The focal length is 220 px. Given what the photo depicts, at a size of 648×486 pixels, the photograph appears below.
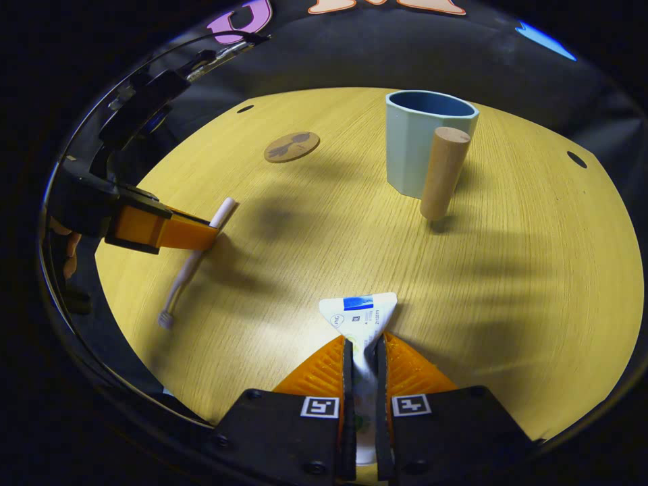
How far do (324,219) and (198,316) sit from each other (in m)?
0.17

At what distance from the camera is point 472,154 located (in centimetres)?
21.3

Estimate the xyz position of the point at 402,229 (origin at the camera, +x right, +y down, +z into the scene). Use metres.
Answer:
(0.067, -0.014, 0.177)

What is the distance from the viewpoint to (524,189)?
0.546 ft

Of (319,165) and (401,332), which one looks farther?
(319,165)

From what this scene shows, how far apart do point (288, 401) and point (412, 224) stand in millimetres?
173

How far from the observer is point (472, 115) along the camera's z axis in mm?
104

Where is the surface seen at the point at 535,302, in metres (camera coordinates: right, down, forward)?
(0.172, 0.057, 0.108)

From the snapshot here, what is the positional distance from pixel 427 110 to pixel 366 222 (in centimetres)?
14.7

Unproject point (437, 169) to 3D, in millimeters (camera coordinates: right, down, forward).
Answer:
(67, -52, 112)

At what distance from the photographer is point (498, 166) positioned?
0.633 feet

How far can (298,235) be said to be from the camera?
0.20 metres

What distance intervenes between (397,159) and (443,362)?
18.9 cm

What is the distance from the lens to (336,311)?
0.14 metres

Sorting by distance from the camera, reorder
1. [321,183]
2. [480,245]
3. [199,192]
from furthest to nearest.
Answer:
[199,192] > [321,183] > [480,245]

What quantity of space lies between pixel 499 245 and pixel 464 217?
45 millimetres

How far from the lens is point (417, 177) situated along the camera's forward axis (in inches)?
6.57

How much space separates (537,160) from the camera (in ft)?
0.61

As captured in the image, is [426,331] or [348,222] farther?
[348,222]

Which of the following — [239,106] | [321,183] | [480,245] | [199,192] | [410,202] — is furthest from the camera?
[239,106]

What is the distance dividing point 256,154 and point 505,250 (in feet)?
1.15

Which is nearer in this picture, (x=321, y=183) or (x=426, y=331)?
(x=426, y=331)

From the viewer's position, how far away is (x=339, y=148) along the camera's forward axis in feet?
0.86
